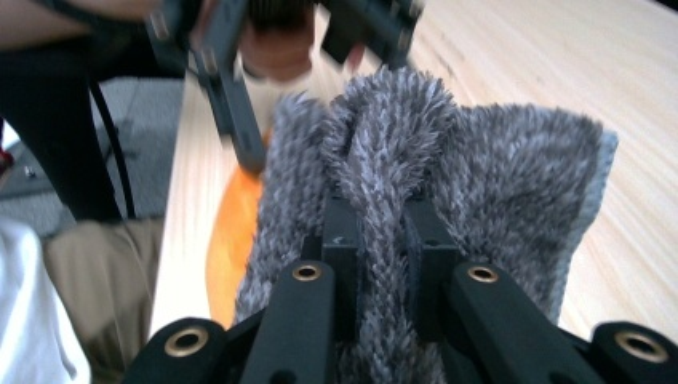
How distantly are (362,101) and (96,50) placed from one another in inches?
12.52

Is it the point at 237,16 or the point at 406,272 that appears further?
the point at 237,16

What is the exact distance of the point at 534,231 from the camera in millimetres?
90

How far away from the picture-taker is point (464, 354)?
65 mm

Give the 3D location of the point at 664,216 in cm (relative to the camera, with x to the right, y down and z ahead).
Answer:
(21.8, 1.7, 23.2)

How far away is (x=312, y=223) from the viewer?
89mm

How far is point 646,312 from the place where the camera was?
189mm

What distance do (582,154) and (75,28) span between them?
0.367 m

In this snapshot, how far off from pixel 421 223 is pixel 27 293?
307mm

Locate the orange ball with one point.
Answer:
[227, 240]

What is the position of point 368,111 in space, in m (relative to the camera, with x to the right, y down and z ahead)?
(0.007, -0.019, 0.083)

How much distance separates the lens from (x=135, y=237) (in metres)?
0.329

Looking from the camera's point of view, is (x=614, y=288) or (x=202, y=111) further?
(x=202, y=111)

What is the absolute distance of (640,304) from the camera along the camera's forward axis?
19.2cm

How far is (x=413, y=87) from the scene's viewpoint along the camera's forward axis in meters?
0.084

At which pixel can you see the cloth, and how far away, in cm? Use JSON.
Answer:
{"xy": [512, 184], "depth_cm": 8.6}

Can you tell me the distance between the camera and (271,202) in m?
0.087

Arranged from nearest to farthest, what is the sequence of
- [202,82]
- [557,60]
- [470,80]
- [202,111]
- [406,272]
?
[406,272]
[202,82]
[202,111]
[470,80]
[557,60]

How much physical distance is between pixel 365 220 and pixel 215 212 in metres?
0.180
